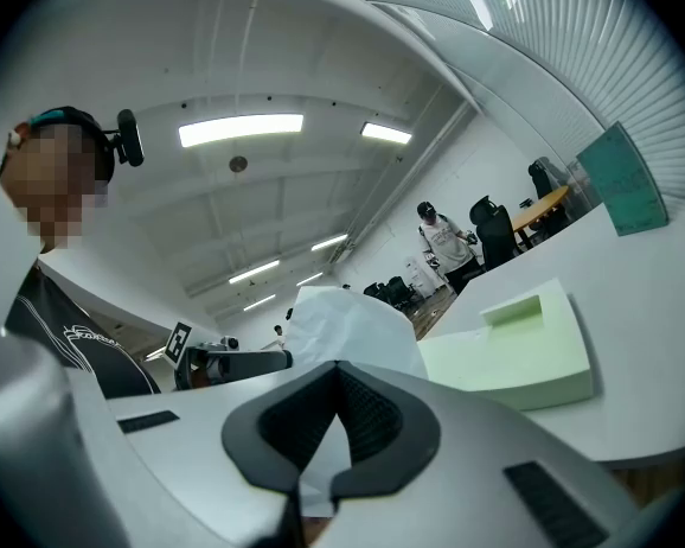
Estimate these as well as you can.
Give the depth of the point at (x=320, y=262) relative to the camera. 676 centimeters.
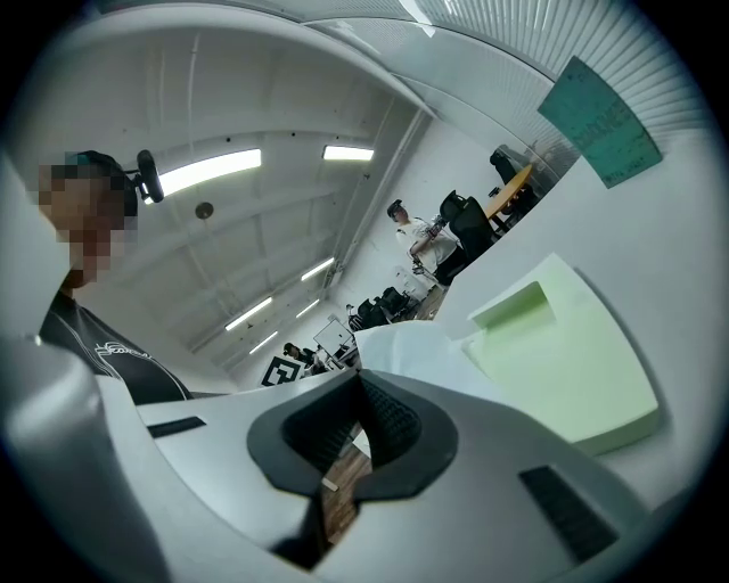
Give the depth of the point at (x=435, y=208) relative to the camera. 383 centimeters.
